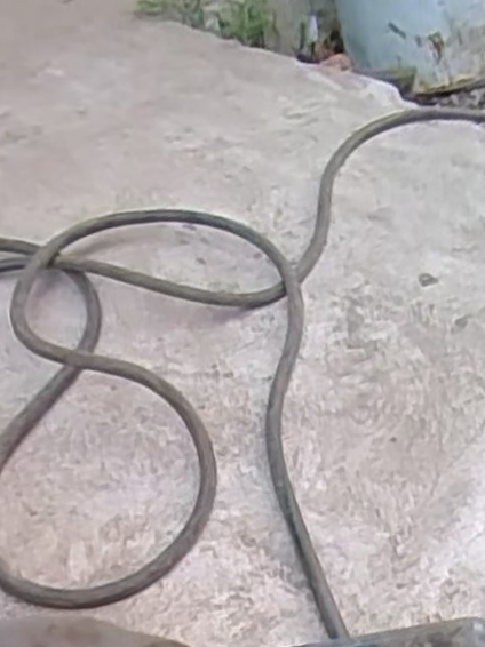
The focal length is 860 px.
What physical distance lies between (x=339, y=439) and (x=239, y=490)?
9.5 centimetres

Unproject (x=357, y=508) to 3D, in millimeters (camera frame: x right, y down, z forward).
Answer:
(88, 142, 641)

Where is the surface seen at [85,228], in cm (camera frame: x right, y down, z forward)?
(-14.7, -8.8, 84.6)

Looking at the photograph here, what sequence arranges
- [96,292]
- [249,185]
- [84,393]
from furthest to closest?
[249,185], [96,292], [84,393]

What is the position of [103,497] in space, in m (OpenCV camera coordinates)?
(-0.104, 0.132, 0.649)

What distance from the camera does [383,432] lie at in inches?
27.33

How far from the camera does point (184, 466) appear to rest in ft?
2.193

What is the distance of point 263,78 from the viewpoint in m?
1.164

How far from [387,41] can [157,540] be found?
960 mm

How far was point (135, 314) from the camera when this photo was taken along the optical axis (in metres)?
0.787

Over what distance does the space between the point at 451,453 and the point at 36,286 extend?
0.403 m

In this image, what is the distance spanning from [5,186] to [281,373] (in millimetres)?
399

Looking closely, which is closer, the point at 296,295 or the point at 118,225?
the point at 296,295

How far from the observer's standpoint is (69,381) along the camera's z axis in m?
0.725

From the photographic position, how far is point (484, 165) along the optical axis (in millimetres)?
1006

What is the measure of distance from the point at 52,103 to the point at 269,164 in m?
0.273

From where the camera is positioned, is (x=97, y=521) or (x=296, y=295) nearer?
(x=97, y=521)

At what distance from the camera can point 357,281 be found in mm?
836

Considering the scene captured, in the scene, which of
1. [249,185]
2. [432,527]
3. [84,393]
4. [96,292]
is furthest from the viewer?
[249,185]

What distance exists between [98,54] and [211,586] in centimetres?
81.3

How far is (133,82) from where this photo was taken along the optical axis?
112.8cm

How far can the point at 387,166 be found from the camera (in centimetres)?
99.7

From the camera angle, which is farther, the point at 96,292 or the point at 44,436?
the point at 96,292
